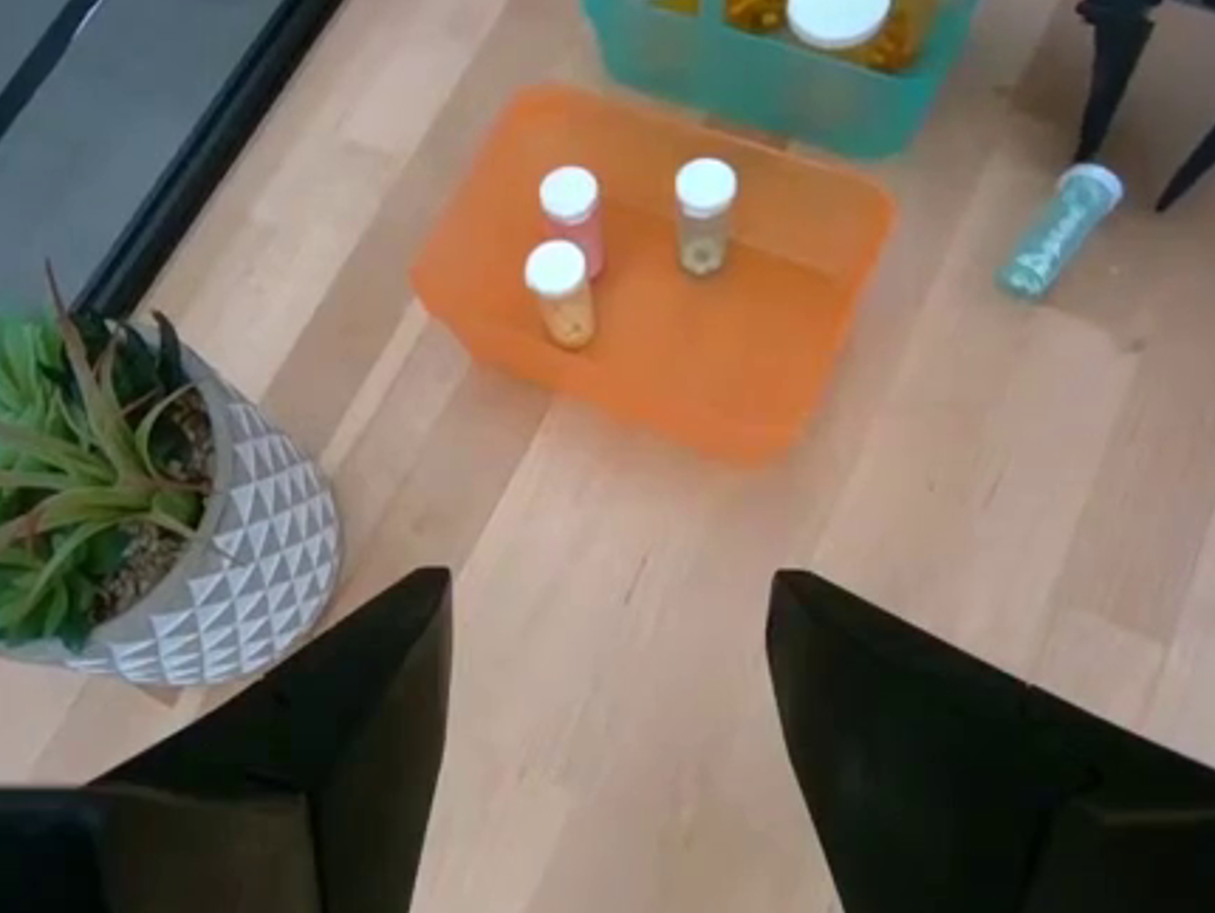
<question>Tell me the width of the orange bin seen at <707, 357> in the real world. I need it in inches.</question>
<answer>Around 5.3 inches across.</answer>
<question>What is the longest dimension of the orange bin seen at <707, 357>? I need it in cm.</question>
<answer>My estimate is 19.5 centimeters.</answer>
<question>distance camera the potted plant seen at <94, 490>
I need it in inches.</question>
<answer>It's about 11.7 inches away.</answer>
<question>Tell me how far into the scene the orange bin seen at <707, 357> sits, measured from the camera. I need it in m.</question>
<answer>Approximately 0.446 meters.</answer>
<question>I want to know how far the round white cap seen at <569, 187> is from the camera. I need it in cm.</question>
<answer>Approximately 41.5 centimeters.</answer>
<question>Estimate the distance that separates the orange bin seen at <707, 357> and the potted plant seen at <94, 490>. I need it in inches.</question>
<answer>I'd say 11.0 inches.</answer>
